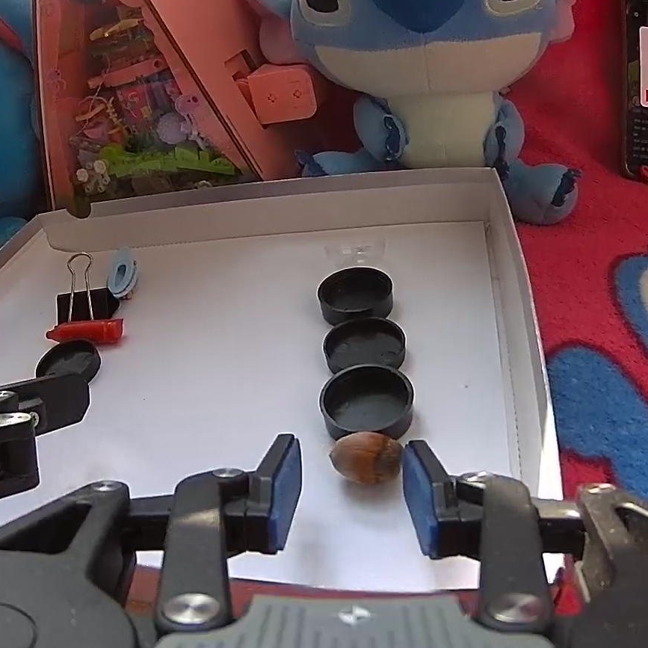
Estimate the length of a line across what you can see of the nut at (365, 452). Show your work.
Actual size ~ 1.8 cm
Edge pixels: (363, 486), (367, 432)
Size in the image = sqrt((367 - 363)**2 + (486 - 432)**2) = 54 px
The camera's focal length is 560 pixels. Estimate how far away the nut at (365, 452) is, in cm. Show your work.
Distance = focal length * actual size / size in the image = 560 * 1.8 / 54 = 18.7 cm
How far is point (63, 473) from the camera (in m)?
0.196
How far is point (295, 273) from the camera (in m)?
0.284
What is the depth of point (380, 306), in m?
0.241
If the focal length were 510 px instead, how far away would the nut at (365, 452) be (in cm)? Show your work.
Distance = focal length * actual size / size in the image = 510 * 1.8 / 54 = 17.0 cm
